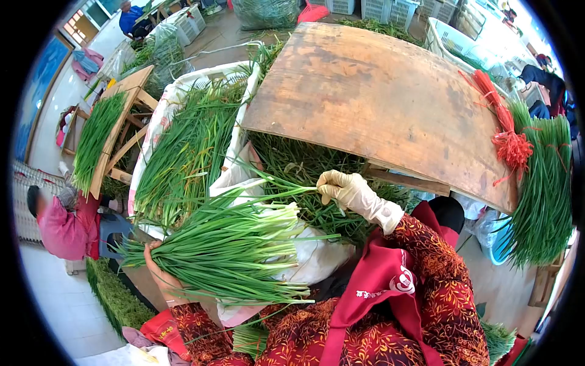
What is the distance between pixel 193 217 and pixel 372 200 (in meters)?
0.365

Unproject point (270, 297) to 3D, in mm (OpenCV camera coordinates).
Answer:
(-53, 212, 296)

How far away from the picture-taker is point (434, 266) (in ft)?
0.811

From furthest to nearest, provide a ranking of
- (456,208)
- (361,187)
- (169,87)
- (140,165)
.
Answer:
(169,87)
(140,165)
(456,208)
(361,187)

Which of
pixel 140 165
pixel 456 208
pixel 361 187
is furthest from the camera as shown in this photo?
pixel 140 165

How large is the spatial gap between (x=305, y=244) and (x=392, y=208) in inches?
8.58

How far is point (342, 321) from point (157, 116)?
0.902m

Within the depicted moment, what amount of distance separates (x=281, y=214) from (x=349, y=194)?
0.125m

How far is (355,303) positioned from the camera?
0.206m

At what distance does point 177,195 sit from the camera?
1.858ft

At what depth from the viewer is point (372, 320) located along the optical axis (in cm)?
24.2

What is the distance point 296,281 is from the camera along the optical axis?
0.352 m

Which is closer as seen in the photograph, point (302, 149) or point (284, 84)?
point (284, 84)

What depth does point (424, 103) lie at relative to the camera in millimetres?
344

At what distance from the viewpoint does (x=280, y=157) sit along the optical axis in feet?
2.092

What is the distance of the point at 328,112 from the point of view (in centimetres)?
37.0

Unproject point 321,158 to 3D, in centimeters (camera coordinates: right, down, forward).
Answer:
(7.3, -7.6, 61.2)

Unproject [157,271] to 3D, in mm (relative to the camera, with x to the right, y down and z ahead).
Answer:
(-307, 194, 285)

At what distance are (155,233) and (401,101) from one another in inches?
32.40

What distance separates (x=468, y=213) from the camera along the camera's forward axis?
0.598 meters

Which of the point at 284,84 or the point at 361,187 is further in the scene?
the point at 284,84

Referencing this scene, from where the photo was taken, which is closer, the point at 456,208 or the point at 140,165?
the point at 456,208

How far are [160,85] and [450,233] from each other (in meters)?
1.712
